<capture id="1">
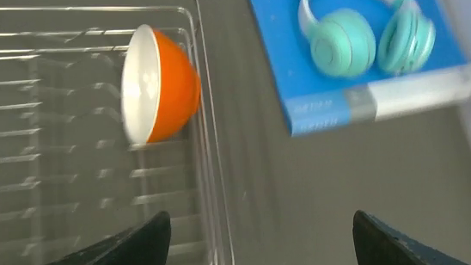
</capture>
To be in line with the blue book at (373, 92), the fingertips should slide fifteen centimetres right.
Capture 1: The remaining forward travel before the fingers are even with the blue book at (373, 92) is thirty-one centimetres.
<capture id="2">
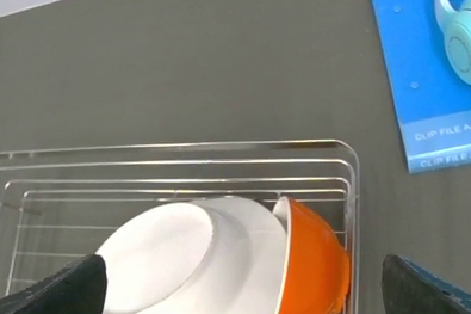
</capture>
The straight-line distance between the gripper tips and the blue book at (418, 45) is thirty-nine centimetres.
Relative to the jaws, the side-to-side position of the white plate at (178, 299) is five centimetres left.
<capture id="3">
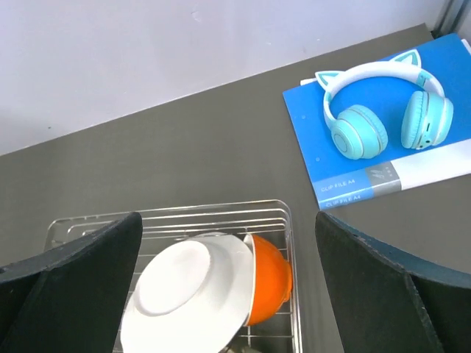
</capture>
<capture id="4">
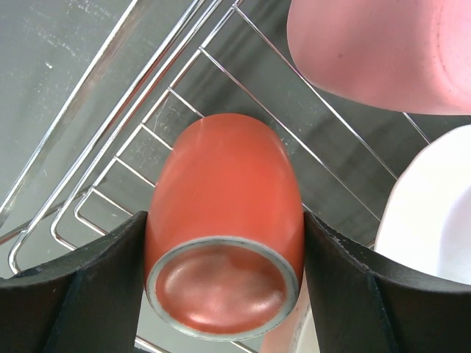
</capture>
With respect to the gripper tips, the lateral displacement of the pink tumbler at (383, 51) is five centimetres right.
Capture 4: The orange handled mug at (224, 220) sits five centimetres from the gripper's fingertips.
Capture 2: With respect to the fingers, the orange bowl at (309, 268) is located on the right.
